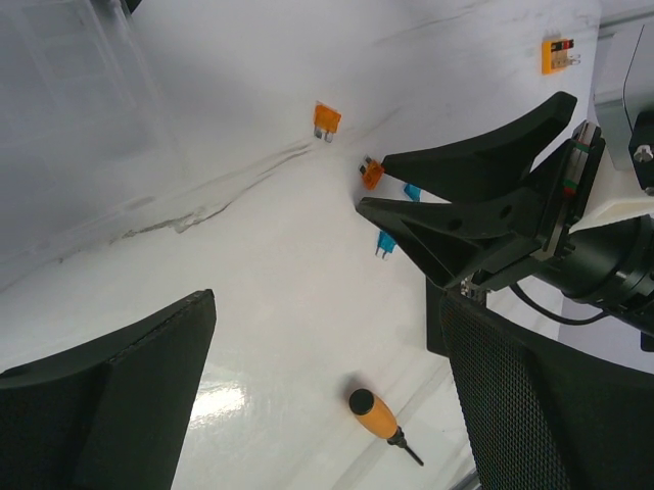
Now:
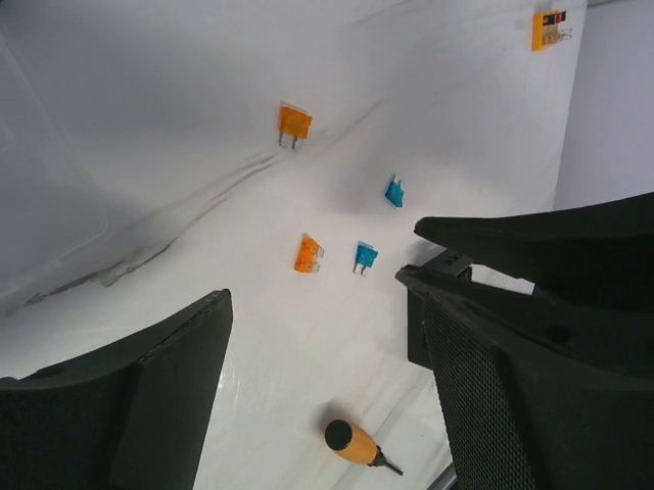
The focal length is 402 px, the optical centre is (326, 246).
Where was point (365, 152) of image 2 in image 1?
[386, 150]
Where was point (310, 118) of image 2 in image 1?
[339, 116]
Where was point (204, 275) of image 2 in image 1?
[251, 236]
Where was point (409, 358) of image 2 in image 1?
[428, 348]
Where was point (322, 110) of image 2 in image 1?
[350, 111]
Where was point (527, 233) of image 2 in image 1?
moved
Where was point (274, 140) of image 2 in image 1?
[310, 131]
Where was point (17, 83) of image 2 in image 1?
[131, 72]
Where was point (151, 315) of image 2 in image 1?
[210, 263]
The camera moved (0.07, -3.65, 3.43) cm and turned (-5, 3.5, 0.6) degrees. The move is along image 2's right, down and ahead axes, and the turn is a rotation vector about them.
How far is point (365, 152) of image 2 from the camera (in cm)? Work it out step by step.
Match in image 1: (386, 150)
Lens distortion: small
Corrected for the turn = (386, 150) rotated by (5, -3.5, -0.6) degrees = (361, 112)
Shift in y = 112 − 152 = -40 px
Pixels from centre = 112 − 246 = -134 px
Depth = (focal length × move down − pixels from centre × move ahead) ÷ shift = (402 × (-3.65) − (-134) × 3.43) ÷ (-40) = (-1467.3 − (-459.62)) ÷ (-40) = -1007.68 ÷ (-40) = 25.2 cm
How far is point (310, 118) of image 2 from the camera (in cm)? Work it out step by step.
Match in image 1: (339, 116)
Lens distortion: small
Corrected for the turn = (339, 116) rotated by (5, -3.5, -0.6) degrees = (313, 76)
Shift in y = 76 − 118 = -42 px
Pixels from centre = 76 − 246 = -170 px
Depth = (focal length × move down − pixels from centre × move ahead) ÷ shift = (402 × (-3.65) − (-170) × 3.43) ÷ (-42) = (-1467.3 − (-583.1)) ÷ (-42) = -884.2 ÷ (-42) = 21.1 cm
